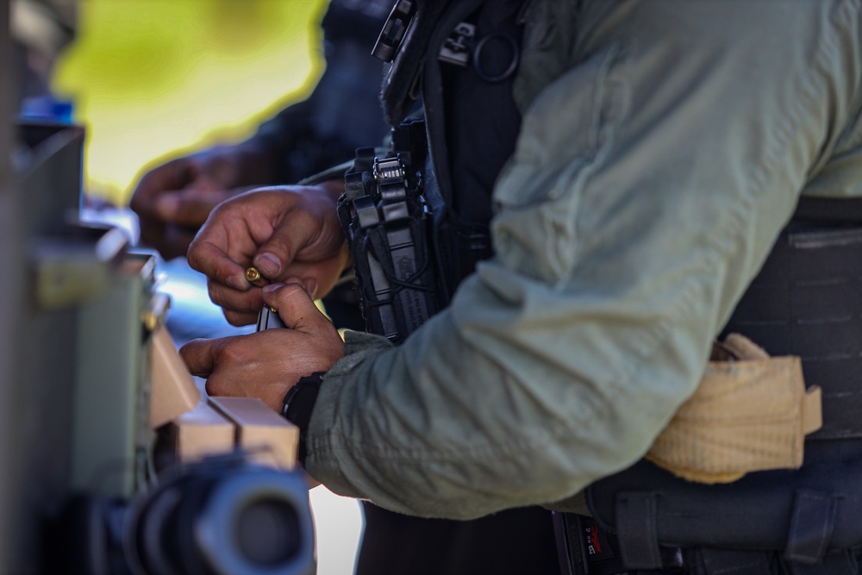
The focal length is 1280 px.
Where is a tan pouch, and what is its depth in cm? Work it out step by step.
Position in the image: (740, 416)
Opposite edges: (662, 466), (802, 377)
Apparent size = √((802 − 662)² + (466 − 377)²) = 166 px
True size ≈ 12.6 cm
Distance from the camera = focal length × true size / apparent size = 1280 × 12.6 / 166 = 97.2 cm
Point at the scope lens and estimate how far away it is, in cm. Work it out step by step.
Position in the image: (268, 532)
Opposite edges: (265, 565), (272, 498)
Apparent size = √((272 − 265)² + (565 − 498)²) = 67 px
True size ≈ 4.0 cm
Distance from the camera = focal length × true size / apparent size = 1280 × 4.0 / 67 = 76.4 cm
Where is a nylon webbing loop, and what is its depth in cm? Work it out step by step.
Position in the image: (638, 529)
Opposite edges: (634, 491), (642, 568)
Apparent size = √((642 − 634)² + (568 − 491)²) = 77 px
True size ≈ 6.3 cm
Distance from the camera = focal length × true size / apparent size = 1280 × 6.3 / 77 = 104.7 cm
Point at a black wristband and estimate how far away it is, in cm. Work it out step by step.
Position in the image: (302, 406)
Opposite edges: (299, 462), (307, 375)
Apparent size = √((307 − 299)² + (462 − 375)²) = 87 px
True size ≈ 7.1 cm
Distance from the camera = focal length × true size / apparent size = 1280 × 7.1 / 87 = 104.5 cm
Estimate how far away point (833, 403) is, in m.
1.026
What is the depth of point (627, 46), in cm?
90.9
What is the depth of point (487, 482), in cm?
93.2
